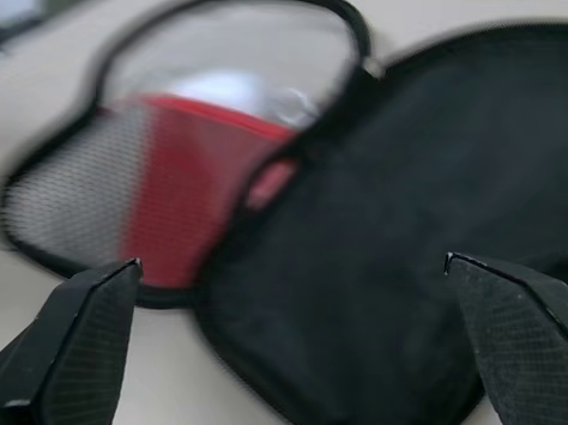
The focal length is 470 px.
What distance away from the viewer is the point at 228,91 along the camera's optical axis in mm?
289

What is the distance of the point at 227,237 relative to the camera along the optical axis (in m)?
0.214

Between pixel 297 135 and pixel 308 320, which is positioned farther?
pixel 297 135

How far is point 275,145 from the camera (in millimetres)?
251

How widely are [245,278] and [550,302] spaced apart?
135 millimetres

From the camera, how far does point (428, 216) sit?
21.3 cm

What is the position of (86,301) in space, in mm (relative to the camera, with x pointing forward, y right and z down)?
(72, -31, 14)

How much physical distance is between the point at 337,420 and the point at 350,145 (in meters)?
0.141

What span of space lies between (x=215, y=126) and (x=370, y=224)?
100mm

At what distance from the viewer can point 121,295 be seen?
0.088 m

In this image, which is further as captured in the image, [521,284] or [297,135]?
[297,135]

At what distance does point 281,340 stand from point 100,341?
111 millimetres

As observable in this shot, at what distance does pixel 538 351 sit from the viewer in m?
0.076

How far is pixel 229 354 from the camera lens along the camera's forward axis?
17.3 centimetres

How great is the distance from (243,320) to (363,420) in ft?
0.188

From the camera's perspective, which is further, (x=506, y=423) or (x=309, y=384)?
(x=309, y=384)

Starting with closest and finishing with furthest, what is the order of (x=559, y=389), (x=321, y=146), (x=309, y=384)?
(x=559, y=389), (x=309, y=384), (x=321, y=146)

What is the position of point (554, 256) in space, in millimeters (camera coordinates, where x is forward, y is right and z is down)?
(190, 104, 17)

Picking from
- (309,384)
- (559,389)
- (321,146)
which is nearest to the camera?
(559,389)

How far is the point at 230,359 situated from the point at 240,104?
0.161 m

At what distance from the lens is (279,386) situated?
0.166m

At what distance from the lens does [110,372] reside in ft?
0.263

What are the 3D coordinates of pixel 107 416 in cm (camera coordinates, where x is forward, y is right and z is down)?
(7.8, -3.0, 3.5)
